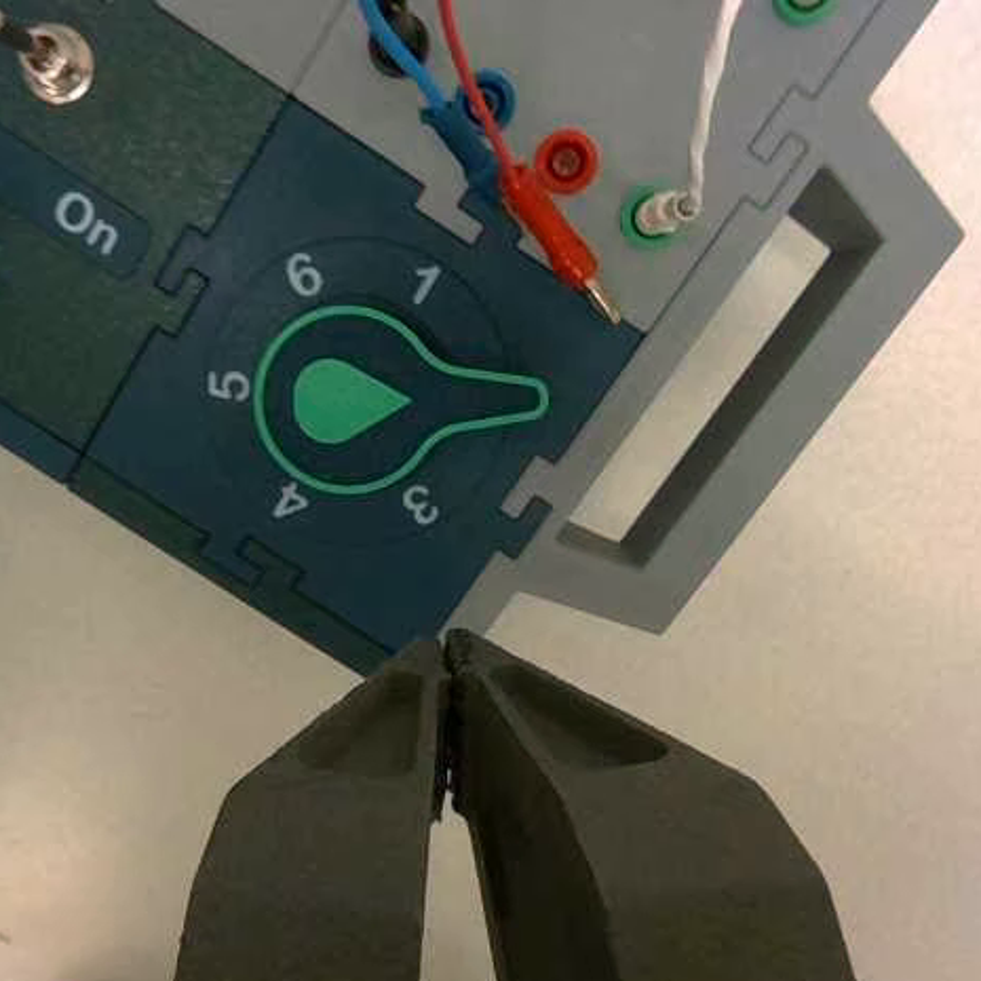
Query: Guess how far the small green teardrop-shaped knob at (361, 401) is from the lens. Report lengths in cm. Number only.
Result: 19.6
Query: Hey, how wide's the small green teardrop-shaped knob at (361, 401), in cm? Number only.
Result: 2.0
